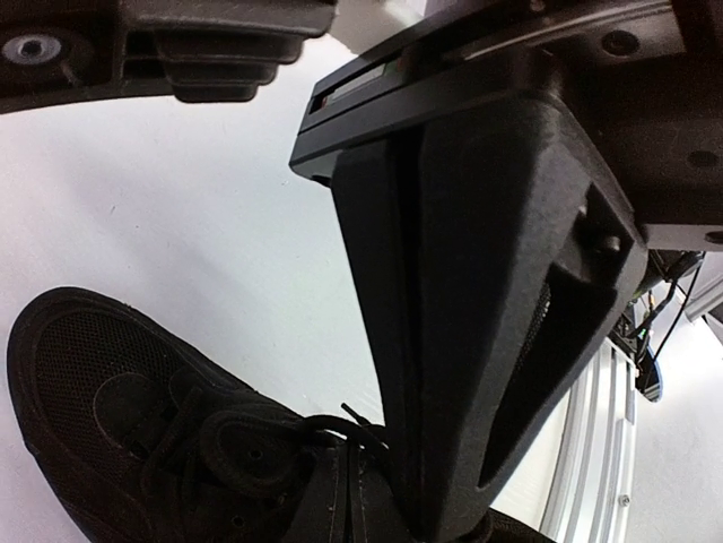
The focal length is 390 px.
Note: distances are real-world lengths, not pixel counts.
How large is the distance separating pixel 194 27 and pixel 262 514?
0.394 ft

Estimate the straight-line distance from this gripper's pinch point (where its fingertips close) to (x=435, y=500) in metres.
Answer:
0.037

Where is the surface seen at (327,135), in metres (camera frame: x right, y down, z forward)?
(-0.005, -0.027, 0.076)

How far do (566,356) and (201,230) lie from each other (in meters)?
0.234

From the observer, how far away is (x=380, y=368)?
68mm

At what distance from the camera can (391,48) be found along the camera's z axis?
6.7 centimetres

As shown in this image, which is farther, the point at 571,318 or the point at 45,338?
the point at 45,338

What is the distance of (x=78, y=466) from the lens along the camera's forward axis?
0.099 meters

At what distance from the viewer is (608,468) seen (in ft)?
0.813

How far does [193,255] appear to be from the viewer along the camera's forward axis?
0.235 meters

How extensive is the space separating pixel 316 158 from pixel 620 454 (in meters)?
0.364

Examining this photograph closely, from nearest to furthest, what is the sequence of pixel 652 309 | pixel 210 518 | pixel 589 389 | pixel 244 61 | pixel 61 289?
pixel 244 61, pixel 210 518, pixel 61 289, pixel 589 389, pixel 652 309

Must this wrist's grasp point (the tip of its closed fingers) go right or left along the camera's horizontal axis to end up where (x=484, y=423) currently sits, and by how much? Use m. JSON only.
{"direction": "right", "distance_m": 0.021}

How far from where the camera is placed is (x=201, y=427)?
0.111 meters

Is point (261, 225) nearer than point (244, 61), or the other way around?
point (244, 61)

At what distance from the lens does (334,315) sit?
0.252 meters

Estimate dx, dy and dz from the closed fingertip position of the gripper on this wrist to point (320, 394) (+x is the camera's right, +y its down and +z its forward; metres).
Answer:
(-0.019, 0.024, 0.122)

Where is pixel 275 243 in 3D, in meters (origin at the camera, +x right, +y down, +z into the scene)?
(-0.054, -0.014, 0.267)

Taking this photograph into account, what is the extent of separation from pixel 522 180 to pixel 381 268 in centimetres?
2.9

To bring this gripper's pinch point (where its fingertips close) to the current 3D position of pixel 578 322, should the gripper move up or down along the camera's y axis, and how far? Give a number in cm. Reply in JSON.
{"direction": "up", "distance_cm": 3.9}

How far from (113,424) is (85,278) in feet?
0.419

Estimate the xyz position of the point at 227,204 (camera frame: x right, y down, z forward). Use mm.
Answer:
(-91, -44, 270)

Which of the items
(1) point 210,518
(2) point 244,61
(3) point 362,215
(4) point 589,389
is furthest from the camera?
(4) point 589,389

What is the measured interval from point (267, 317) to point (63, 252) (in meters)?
0.139

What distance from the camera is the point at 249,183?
291 millimetres

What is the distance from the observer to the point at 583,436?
0.261 m

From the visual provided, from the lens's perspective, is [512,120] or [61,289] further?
[61,289]
